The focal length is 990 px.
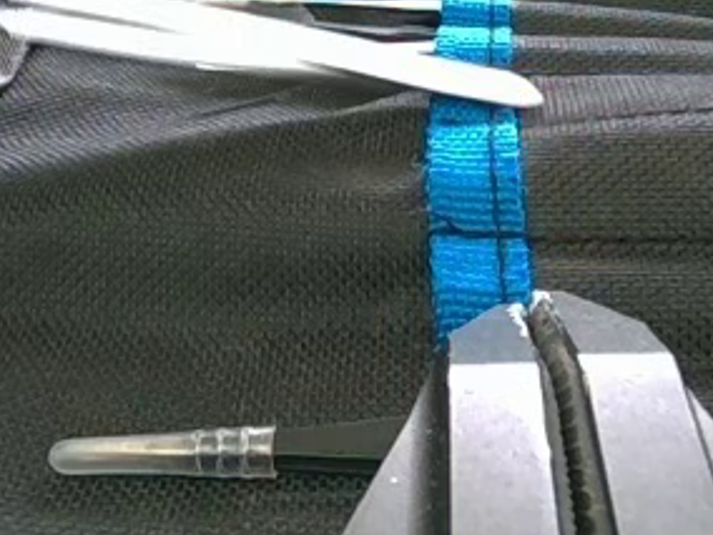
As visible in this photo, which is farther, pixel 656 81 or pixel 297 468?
pixel 656 81

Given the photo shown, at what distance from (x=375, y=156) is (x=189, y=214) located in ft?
0.083

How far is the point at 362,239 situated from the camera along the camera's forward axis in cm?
12.6

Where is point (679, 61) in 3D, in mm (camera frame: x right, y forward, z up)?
(53, 158, 34)

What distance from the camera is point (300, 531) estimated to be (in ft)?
0.348

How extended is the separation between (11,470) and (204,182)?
0.044 metres

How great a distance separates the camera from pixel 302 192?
5.11 inches

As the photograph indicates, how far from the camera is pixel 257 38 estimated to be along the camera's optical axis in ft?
0.524

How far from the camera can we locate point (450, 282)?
12.1cm

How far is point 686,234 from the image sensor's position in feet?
0.400

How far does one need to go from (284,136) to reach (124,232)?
0.024 meters

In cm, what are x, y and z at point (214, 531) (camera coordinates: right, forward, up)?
(-1.5, 10.6, -2.8)

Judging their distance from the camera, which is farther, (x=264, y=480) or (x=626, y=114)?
(x=626, y=114)

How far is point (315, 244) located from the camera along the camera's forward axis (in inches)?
4.99

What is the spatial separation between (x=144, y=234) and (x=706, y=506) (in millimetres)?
86

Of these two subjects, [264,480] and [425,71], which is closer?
[264,480]

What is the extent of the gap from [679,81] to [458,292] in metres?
0.056

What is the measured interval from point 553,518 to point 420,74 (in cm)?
9.1

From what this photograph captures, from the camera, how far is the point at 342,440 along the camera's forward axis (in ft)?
0.366

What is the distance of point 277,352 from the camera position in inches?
4.78

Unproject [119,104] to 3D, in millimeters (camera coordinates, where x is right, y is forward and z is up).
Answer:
(-37, 159, 26)
